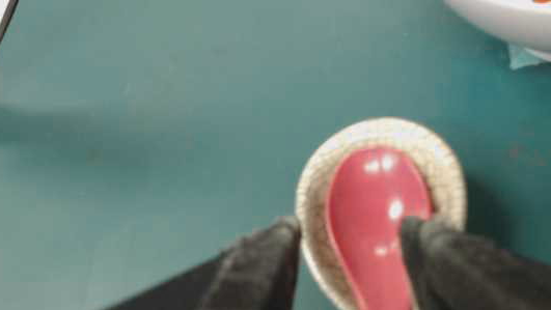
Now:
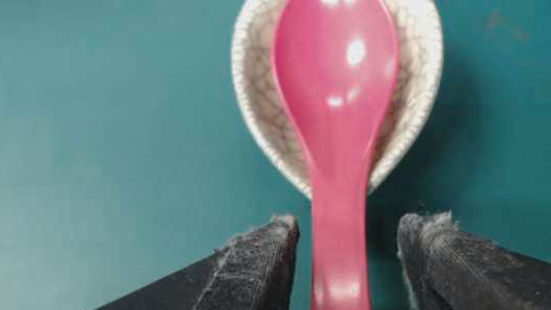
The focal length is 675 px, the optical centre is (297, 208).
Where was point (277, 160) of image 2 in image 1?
[337, 301]
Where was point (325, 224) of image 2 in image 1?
out of view
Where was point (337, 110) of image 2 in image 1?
[383, 258]
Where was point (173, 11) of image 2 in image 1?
[251, 174]
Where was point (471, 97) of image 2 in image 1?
[500, 224]
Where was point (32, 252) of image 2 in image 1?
out of view
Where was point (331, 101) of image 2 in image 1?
[377, 251]
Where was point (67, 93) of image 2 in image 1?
[174, 252]
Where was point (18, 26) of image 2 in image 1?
[132, 199]
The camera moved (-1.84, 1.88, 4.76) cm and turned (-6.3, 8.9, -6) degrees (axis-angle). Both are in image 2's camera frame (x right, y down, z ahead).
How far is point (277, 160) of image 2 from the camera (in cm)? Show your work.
Same point in image 1: (337, 301)
Lens distortion: small
Without the rotation = (337, 301) rotated by (6.3, -8.9, 6) degrees = (226, 225)
Shift in y = 225 - 160 = 65 px
Pixels from centre = 225 - 208 = 17 px
Depth = (focal length * move down - pixels from centre * move ahead) / shift = (675 * 1.88 - 17 * 4.76) / 65 = (1269 - 80.92) / 65 = 1188.08 / 65 = 18.3 cm
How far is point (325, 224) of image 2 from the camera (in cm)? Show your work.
Same point in image 1: out of view, so can't triangulate
Depth by eye ~ 16.9 cm
